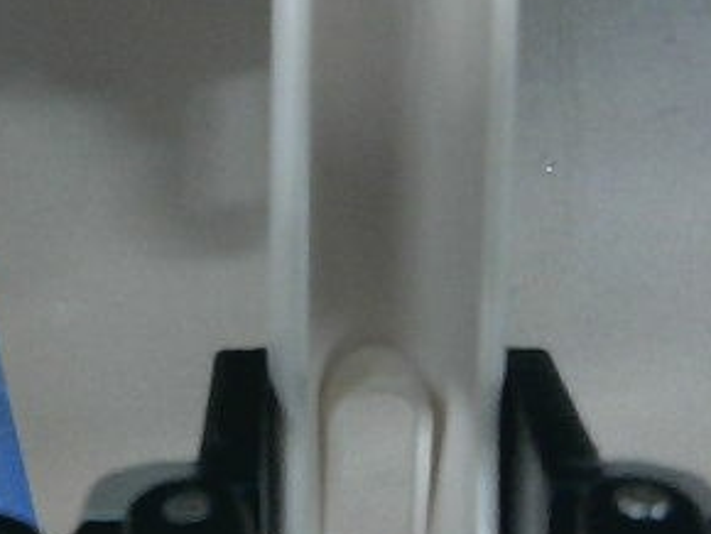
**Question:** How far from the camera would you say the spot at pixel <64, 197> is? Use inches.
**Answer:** 8.8 inches

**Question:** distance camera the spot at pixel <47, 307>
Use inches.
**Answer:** 9.1 inches

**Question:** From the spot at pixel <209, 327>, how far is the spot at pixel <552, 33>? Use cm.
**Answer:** 9.3 centimetres

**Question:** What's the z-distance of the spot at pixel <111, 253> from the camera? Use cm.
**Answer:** 22.9 centimetres

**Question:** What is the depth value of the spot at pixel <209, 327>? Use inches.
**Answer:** 9.4 inches

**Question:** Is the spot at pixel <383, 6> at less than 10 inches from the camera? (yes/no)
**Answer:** yes

